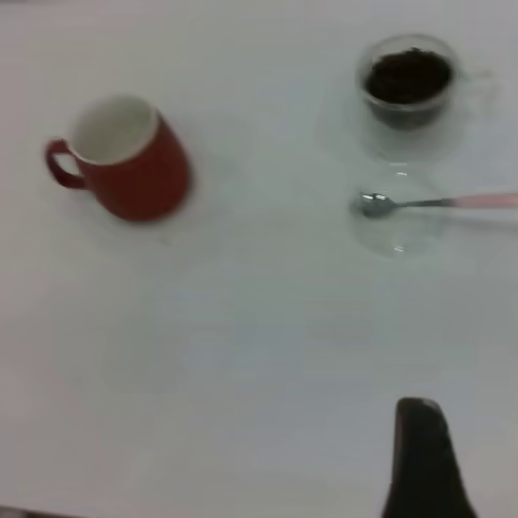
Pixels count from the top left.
teleop here, will the red cup seen at (128, 155) fit between the pads at 4.8 centimeters open? (yes/no)
Answer: No.
what is distance of the red cup seen at (128, 155) to the camera
Answer: 52.9 centimeters.
